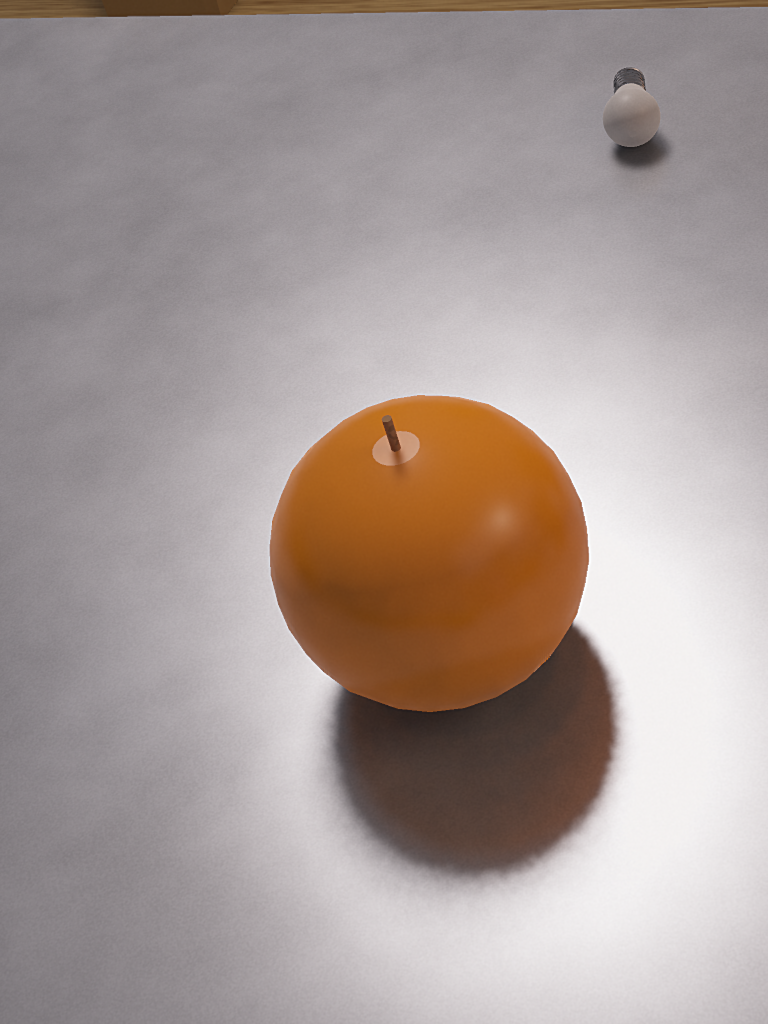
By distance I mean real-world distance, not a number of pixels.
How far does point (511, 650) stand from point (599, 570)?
71 millimetres

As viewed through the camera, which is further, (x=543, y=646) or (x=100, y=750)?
(x=100, y=750)

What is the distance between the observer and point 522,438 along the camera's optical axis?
41.7cm

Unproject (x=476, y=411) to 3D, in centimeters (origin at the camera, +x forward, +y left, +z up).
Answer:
(42.0, -2.4, 2.6)

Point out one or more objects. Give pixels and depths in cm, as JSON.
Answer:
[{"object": "bulb", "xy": [631, 110], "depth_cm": 59.1}]

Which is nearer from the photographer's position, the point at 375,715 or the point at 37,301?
the point at 375,715

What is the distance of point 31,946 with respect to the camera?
425 mm

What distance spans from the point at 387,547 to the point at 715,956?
0.122 meters

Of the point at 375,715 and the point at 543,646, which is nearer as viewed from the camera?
the point at 543,646

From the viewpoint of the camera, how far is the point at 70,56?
2.488ft

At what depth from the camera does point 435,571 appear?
394mm

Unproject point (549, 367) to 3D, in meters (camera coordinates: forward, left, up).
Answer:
(0.533, -0.054, 0.047)

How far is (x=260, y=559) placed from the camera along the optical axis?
503mm

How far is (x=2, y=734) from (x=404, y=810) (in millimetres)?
128

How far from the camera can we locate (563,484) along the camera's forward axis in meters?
0.417

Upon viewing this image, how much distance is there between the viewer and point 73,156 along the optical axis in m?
0.696

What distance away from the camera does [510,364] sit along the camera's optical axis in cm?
53.9
